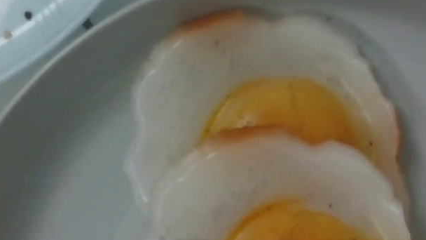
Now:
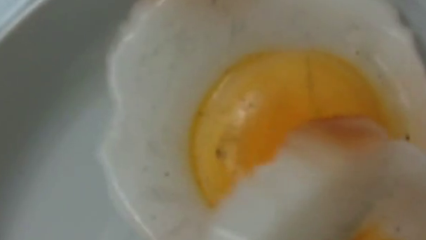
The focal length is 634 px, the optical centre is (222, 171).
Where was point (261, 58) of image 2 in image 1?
[255, 84]
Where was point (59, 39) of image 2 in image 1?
[91, 64]
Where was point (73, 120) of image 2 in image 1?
[96, 130]
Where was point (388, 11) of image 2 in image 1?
[354, 50]
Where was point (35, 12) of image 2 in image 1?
[75, 41]
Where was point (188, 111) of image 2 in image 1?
[195, 124]
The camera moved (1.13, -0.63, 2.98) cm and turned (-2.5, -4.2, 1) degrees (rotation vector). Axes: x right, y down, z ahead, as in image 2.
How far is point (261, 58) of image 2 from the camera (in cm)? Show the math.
In image 1: (255, 84)
Lens distortion: small
Without the rotation = (255, 84) rotated by (2.5, 4.2, -1) degrees = (300, 54)
Shift in x = 300 - 261 = 39 px
Pixels from centre = 300 - 222 = 78 px
Depth = (focal length * move right - pixels from centre * move ahead) / shift = (634 * 1.13 - 78 * 2.98) / 39 = (716.42 - 232.44) / 39 = 483.98 / 39 = 12.4 cm
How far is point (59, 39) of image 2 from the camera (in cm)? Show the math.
In image 1: (91, 64)
Lens distortion: small
Without the rotation = (91, 64) rotated by (2.5, 4.2, -1) degrees = (136, 39)
Shift in x = 136 - 59 = 77 px
Pixels from centre = 136 - 222 = -86 px
Depth = (focal length * move right - pixels from centre * move ahead) / shift = (634 * 1.13 - (-86) * 2.98) / 77 = (716.42 - (-256.28)) / 77 = 972.7 / 77 = 12.6 cm
